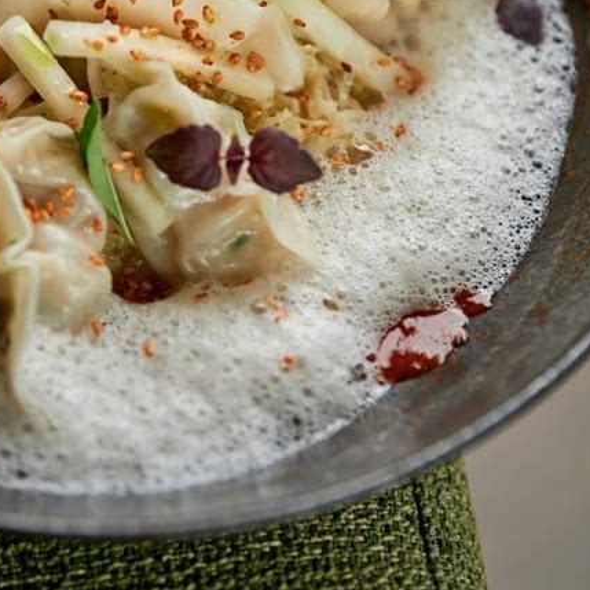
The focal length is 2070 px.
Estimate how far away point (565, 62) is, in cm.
48.9
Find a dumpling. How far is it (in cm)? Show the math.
Position in the image: (198, 215)
Edge pixels: (127, 96), (256, 272)
Size in pixels = sqrt((256 - 127)^2 + (272 - 96)^2) = 218 px
Physical size ≈ 4.6 cm
Distance = focal length * physical size / size in pixels = 2070 * 4.6 / 218 = 43.7 cm
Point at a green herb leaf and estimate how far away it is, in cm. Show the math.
Position in the image: (101, 165)
Edge pixels: (92, 101), (132, 244)
Size in pixels = sqrt((132 - 92)^2 + (244 - 101)^2) = 148 px
Physical size ≈ 3.0 cm
Distance = focal length * physical size / size in pixels = 2070 * 3.0 / 148 = 42.0 cm
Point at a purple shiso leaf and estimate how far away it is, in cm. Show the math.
Position in the image: (189, 157)
Edge pixels: (150, 145), (220, 165)
Size in pixels = sqrt((220 - 150)^2 + (165 - 145)^2) = 73 px
Physical size ≈ 1.5 cm
Distance = focal length * physical size / size in pixels = 2070 * 1.5 / 73 = 42.5 cm
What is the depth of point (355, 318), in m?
0.432
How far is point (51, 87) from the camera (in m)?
0.437
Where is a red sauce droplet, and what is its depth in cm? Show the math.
Position in the image: (420, 343)
Edge pixels: (380, 369), (465, 314)
Size in pixels = sqrt((465 - 380)^2 + (369 - 314)^2) = 101 px
Physical size ≈ 2.1 cm
Distance = focal length * physical size / size in pixels = 2070 * 2.1 / 101 = 43.0 cm
